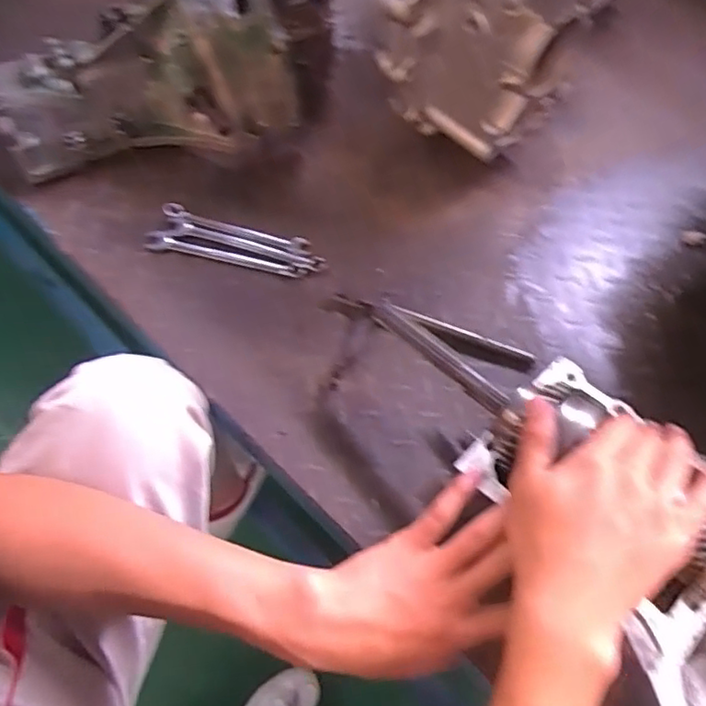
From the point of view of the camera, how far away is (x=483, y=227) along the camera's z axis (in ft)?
2.20

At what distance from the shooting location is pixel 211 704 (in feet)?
3.17

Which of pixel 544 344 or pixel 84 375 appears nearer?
pixel 84 375

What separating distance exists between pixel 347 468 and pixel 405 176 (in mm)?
354

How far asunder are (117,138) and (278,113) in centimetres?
17.6

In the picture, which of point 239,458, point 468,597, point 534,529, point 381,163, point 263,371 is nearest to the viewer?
point 534,529

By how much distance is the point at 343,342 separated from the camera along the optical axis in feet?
1.88

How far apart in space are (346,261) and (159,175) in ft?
0.77

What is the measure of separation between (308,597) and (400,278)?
353 millimetres

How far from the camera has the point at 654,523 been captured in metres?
0.35

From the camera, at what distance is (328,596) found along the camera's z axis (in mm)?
377

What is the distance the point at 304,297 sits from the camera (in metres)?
0.61

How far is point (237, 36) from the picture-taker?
24.61 inches

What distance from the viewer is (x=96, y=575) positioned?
372 millimetres

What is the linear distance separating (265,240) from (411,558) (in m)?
0.37

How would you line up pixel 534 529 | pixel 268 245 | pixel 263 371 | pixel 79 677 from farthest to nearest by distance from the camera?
pixel 268 245 → pixel 263 371 → pixel 79 677 → pixel 534 529

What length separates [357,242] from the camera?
65.2 cm

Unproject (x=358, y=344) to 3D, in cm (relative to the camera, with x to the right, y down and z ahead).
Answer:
(0.6, -0.8, 57.3)

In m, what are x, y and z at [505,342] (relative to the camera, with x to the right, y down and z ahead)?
(0.152, -0.011, 0.601)

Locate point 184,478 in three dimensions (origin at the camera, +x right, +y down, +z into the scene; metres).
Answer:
(-0.132, 0.099, 0.473)

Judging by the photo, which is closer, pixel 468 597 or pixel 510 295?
pixel 468 597

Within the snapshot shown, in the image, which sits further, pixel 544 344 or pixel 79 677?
pixel 544 344

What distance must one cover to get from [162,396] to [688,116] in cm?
81.5
